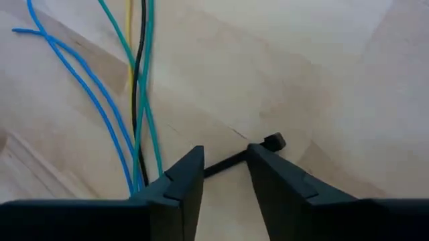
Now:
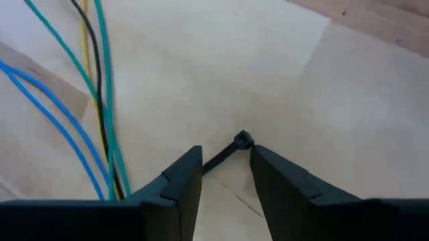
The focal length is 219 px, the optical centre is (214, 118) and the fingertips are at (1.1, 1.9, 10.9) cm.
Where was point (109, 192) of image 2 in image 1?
[134, 167]
